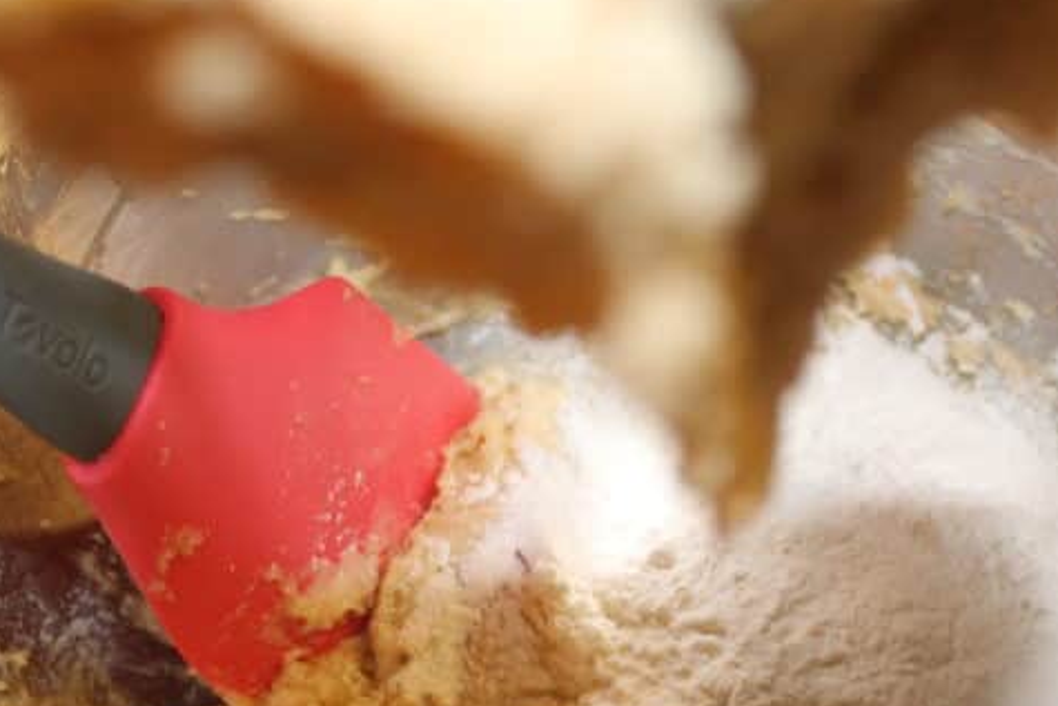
the red spatula at (270,473) width:
55 mm
depth reading for the red spatula at (270,473):
386 mm
